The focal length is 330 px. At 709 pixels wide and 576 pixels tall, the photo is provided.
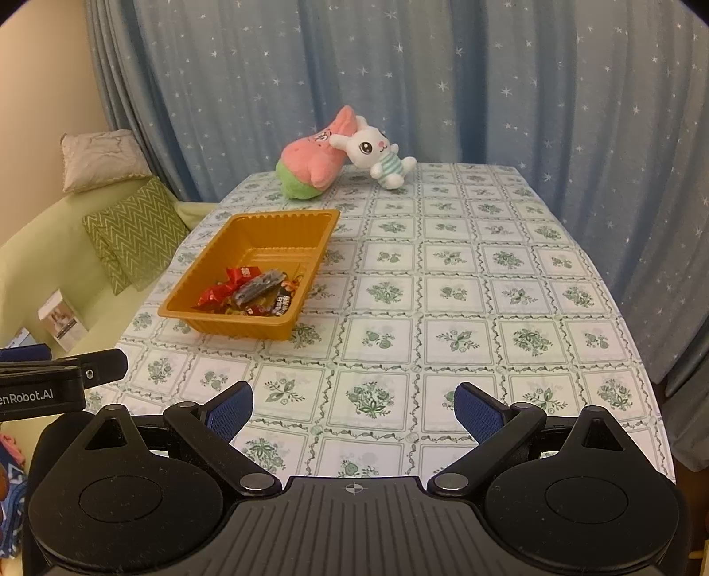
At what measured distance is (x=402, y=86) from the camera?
2.641ft

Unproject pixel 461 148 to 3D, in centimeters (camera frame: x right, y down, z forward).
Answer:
(30.0, -44.0, 81.5)

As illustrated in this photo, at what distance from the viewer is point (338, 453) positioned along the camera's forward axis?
0.31 m

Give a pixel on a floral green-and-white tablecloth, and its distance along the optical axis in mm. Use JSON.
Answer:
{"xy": [465, 288], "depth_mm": 464}

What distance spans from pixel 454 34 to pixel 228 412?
905 mm

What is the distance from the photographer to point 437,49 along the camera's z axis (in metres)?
0.62

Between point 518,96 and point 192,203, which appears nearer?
point 518,96

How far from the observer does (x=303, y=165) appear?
2.154 ft

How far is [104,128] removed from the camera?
1179 millimetres

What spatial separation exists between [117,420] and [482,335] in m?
0.40

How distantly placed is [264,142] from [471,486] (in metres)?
1.25

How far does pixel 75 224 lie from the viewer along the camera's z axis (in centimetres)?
97.6

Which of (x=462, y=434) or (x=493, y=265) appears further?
(x=493, y=265)

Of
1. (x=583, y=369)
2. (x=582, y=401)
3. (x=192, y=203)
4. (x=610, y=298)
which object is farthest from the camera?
(x=192, y=203)

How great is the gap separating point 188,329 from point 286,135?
844mm

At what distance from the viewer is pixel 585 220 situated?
0.82 metres

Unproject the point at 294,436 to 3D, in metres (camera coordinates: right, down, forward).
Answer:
(-0.062, 0.138, 0.331)

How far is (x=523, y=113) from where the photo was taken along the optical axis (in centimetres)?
70.6

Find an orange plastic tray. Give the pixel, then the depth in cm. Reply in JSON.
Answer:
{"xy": [261, 224], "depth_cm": 57.6}
